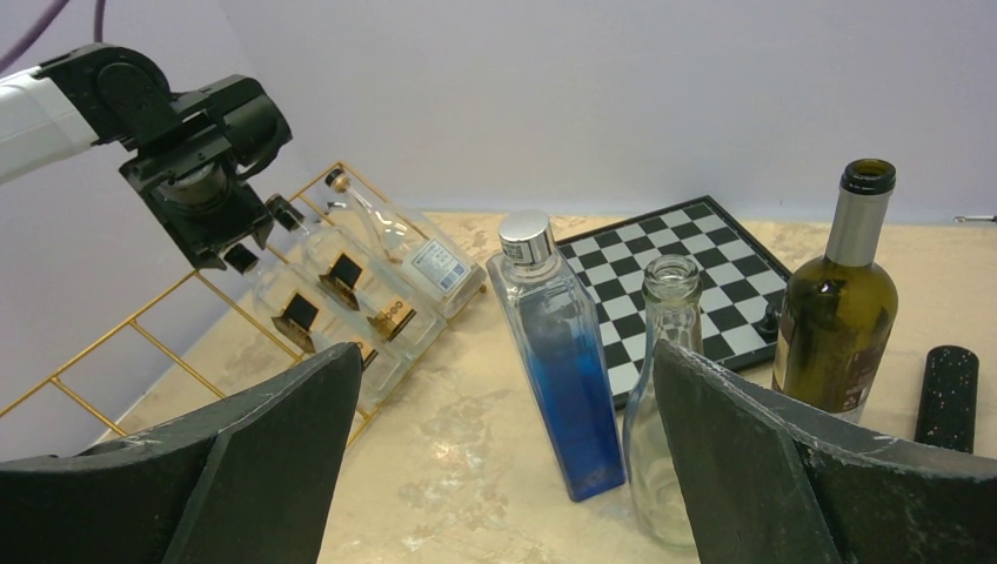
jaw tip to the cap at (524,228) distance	7.4 in.
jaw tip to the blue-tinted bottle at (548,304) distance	7.4 in.
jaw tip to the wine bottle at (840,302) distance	12.5 in.
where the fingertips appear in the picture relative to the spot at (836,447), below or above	Above.
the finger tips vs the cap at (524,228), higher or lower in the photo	Lower.
